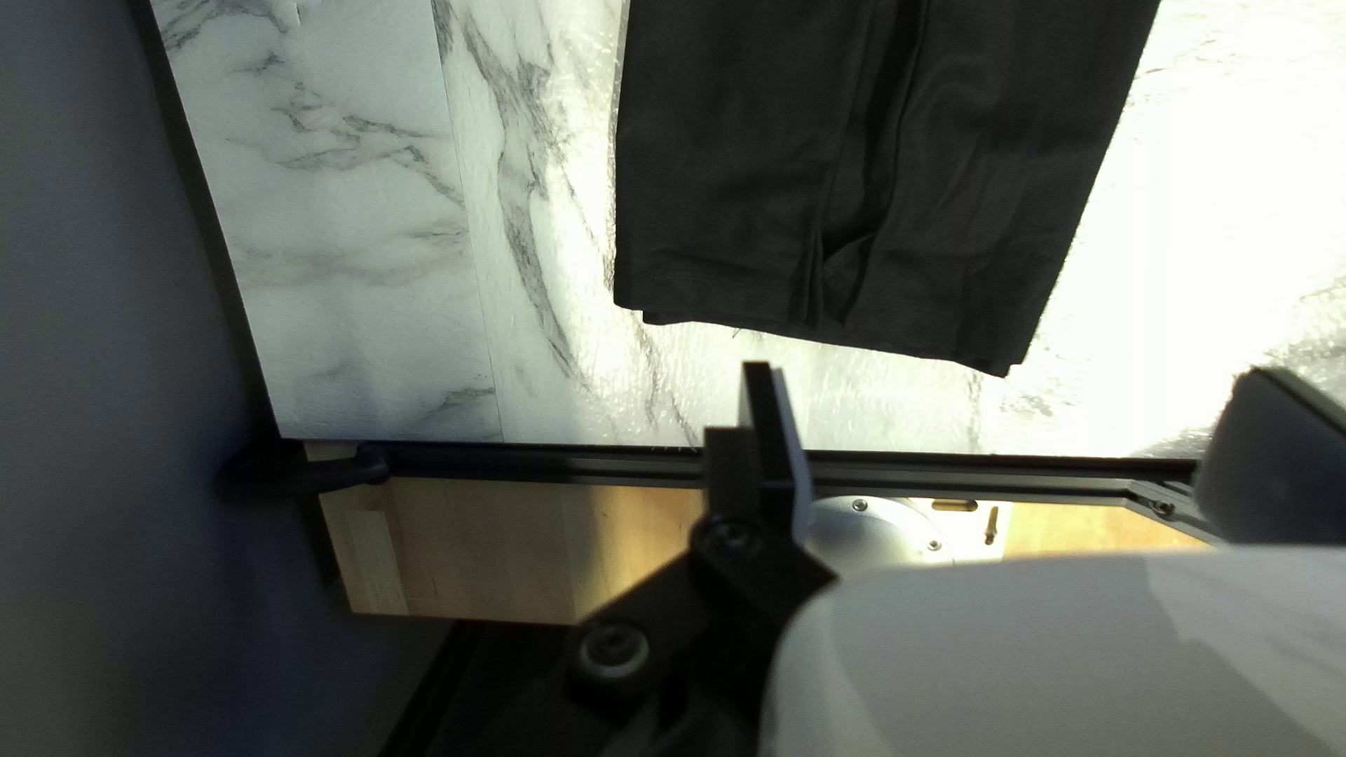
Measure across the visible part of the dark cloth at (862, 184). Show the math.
Physical size ~ 23.7 cm
Edge pixels: (616, 182), (1090, 187)
Apparent size = sqrt((1090 - 616)**2 + (187 - 182)**2) = 474 px
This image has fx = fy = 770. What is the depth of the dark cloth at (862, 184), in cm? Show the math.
Distance from the camera = focal length * physical size / apparent size = 770 * 23.7 / 474 = 38.5 cm
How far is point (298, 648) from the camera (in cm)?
59.8
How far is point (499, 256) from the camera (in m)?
0.447
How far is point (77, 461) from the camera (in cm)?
40.9
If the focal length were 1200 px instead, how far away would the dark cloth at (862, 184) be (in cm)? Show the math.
Distance from the camera = focal length * physical size / apparent size = 1200 * 23.7 / 474 = 60.0 cm
